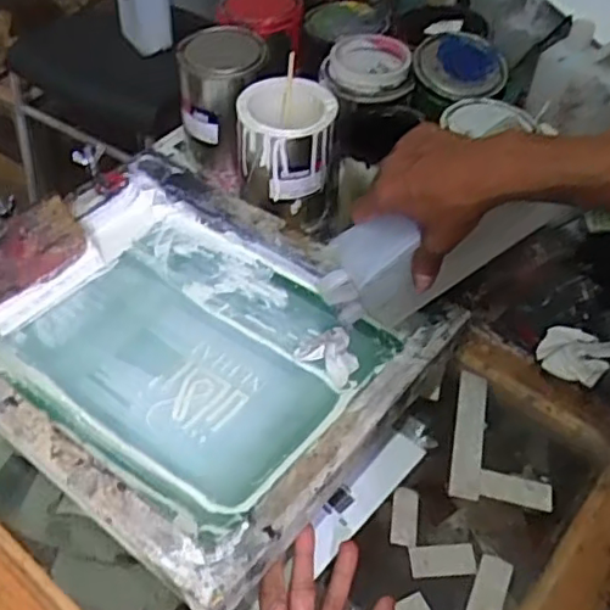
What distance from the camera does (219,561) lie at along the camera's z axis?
521 mm

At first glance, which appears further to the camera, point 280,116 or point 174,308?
point 280,116

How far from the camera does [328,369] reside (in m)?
0.695

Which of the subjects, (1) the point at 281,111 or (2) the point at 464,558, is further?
(1) the point at 281,111

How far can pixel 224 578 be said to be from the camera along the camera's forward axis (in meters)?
0.512

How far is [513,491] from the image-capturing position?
680 mm

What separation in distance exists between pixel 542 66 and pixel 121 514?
64.9cm

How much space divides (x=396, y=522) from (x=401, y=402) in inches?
4.27

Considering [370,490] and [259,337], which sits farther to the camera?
[259,337]

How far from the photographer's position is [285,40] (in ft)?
3.052

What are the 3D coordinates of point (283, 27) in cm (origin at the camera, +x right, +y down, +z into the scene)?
(-2.9, -35.6, 94.4)

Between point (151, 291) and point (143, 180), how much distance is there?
0.526ft

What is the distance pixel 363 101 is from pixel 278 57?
0.429 ft

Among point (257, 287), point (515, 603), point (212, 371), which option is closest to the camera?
point (515, 603)

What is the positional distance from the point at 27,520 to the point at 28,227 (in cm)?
70.3

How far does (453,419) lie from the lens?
726mm

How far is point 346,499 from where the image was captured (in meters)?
0.640

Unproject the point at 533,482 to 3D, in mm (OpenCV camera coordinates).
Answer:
(209, 163, 684)

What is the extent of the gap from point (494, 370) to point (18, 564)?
1.607 feet

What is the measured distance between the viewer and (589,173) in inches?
20.84

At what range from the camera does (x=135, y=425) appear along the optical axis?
660 millimetres

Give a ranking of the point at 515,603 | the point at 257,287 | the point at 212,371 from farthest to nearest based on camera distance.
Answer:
1. the point at 257,287
2. the point at 212,371
3. the point at 515,603

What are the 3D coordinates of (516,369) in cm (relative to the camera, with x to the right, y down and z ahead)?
(21.6, 6.6, 76.5)
